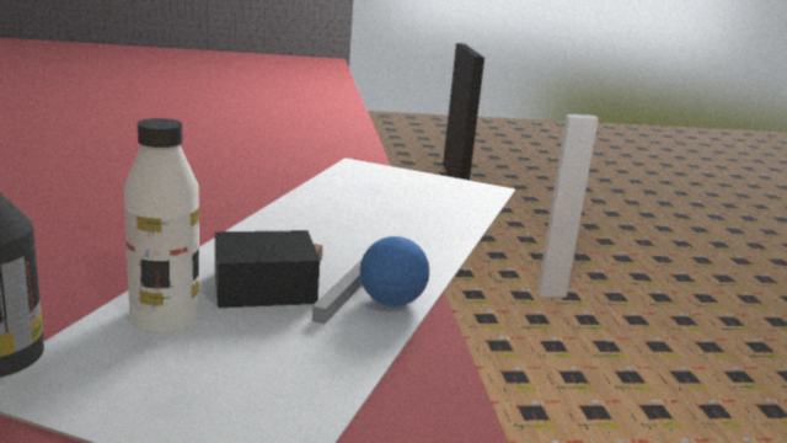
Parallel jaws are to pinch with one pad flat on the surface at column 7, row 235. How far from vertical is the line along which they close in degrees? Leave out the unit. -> 55
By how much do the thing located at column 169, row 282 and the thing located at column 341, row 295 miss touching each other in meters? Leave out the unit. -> 0.08
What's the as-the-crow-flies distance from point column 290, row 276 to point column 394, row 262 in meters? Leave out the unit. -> 0.08
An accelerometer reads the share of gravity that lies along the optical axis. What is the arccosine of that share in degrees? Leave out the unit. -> 69
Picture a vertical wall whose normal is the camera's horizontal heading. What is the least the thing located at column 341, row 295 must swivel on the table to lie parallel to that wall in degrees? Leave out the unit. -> 70
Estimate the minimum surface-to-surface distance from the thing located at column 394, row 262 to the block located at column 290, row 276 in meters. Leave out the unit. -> 0.03
